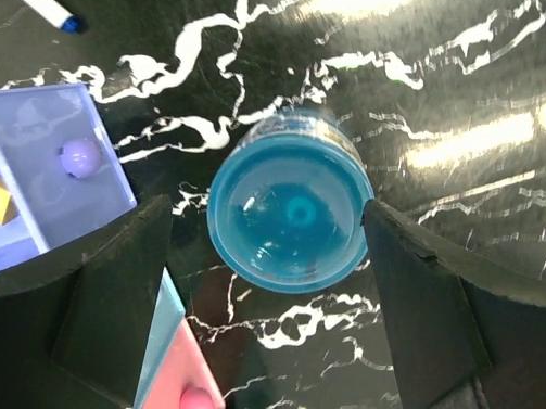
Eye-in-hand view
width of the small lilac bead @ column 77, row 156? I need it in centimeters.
1.8

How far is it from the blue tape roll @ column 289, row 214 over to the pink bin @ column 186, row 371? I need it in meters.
0.144

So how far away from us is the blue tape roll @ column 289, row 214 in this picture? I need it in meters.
0.160

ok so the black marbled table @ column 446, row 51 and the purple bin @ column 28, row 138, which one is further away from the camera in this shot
black marbled table

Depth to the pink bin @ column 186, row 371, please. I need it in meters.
0.243

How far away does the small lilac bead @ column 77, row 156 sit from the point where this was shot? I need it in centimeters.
19.2

